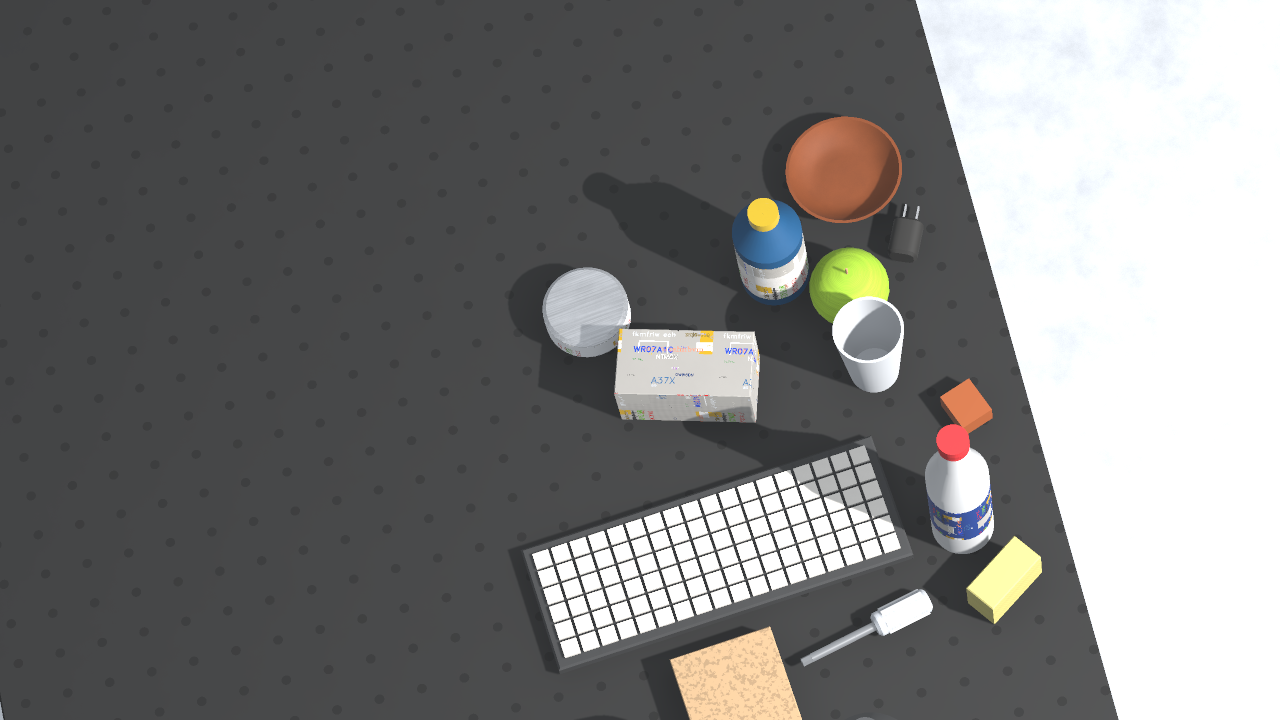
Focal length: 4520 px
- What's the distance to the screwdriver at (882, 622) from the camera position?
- roughly 14.1 feet
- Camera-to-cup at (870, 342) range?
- roughly 14.5 feet
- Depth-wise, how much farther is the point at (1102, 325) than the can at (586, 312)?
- roughly 2.4 feet
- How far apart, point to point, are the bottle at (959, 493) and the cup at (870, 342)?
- roughly 0.9 feet
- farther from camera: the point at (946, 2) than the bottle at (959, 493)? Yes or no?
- yes
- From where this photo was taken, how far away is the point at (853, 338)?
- roughly 14.4 feet
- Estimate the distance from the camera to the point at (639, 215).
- roughly 14.8 feet
